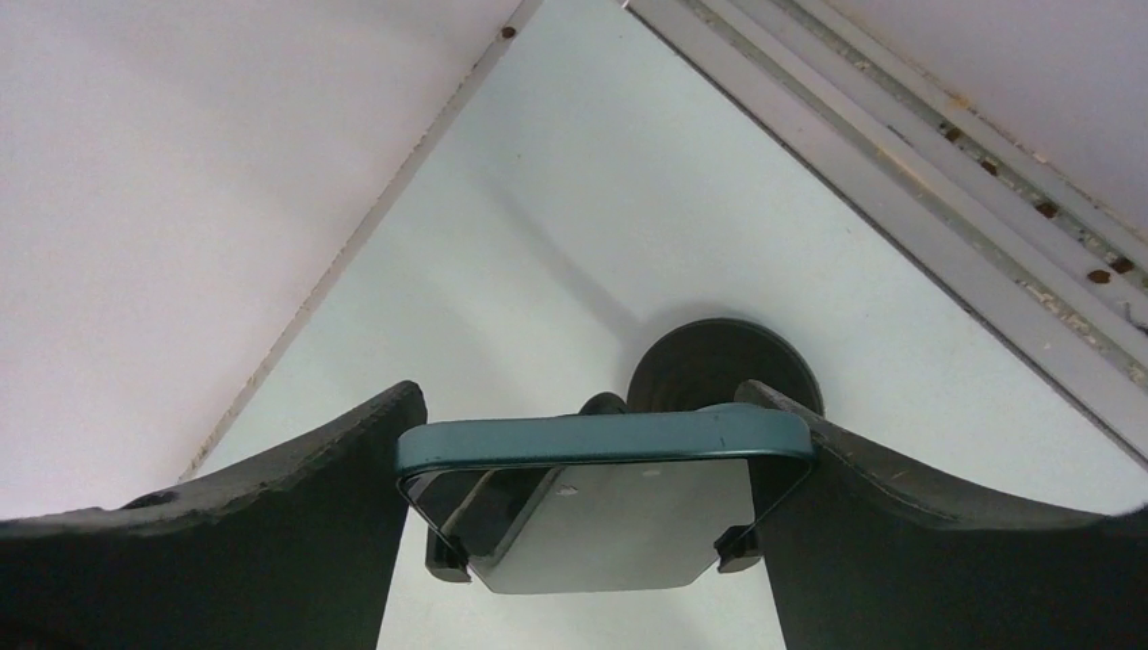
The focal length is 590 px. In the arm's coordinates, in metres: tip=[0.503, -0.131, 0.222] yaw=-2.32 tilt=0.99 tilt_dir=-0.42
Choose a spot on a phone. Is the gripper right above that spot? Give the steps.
Phone: at (603, 442)
Spot straight below the gripper: (576, 395)
Offset right in the picture ~ 0.028 m
Offset up in the picture ~ -0.004 m
Picture right, in the arm's axes = (cos(yaw), sin(yaw)) = (cos(-2.32), sin(-2.32)) = (-0.681, -0.732)
Picture up, in the arm's axes = (-sin(yaw), cos(yaw)) = (0.732, -0.681)
Move = offset right * picture right + offset up * picture up = 0.028 * (-0.681, -0.732) + (-0.004) * (0.732, -0.681) = (-0.022, -0.018) m
New position = tip + move = (0.503, -0.131) + (-0.022, -0.018) = (0.481, -0.149) m
Length of the move = sqrt((-0.022)**2 + (-0.018)**2) = 0.028 m
Lined up (within 0.02 m)? 0.028 >= 0.02, so no
